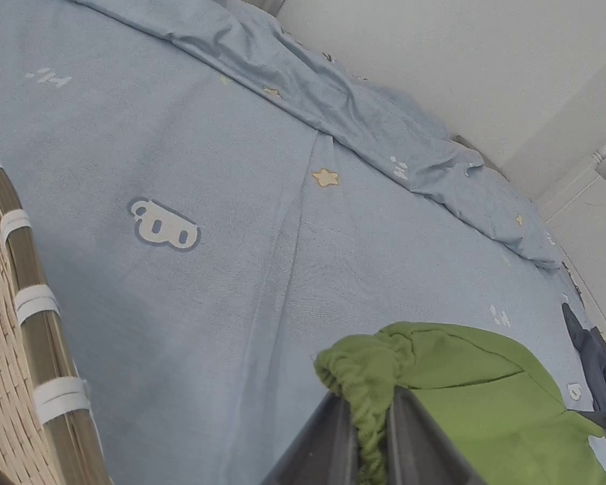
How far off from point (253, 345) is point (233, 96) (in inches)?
12.44

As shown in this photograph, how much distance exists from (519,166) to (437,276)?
1526 mm

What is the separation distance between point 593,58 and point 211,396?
204.8cm

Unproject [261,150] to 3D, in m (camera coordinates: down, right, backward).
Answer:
(-0.098, -0.047, -0.298)

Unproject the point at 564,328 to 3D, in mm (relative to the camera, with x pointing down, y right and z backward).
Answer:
(193, 547, -417)

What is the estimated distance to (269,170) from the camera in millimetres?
281

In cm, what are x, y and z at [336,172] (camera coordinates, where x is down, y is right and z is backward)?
(-9.0, 4.0, -34.8)

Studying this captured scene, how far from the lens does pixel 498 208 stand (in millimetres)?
514

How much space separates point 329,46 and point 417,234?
1247 millimetres

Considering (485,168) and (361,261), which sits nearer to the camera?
(361,261)

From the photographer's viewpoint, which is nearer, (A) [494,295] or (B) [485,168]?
(A) [494,295]

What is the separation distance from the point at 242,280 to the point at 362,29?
1391 mm

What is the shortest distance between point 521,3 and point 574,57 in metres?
0.447

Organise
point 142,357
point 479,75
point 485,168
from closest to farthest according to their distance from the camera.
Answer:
point 142,357 → point 485,168 → point 479,75

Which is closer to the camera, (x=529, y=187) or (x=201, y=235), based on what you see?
(x=201, y=235)

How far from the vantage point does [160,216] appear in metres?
0.190

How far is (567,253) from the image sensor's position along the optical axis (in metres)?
0.797

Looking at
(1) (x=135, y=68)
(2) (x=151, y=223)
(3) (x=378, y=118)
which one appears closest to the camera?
(2) (x=151, y=223)

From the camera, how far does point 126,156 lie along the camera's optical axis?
20.6cm

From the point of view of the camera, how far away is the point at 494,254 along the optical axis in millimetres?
459

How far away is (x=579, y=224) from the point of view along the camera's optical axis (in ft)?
2.539

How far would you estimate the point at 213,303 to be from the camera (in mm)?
169

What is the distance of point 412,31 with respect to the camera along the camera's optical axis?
1050 millimetres
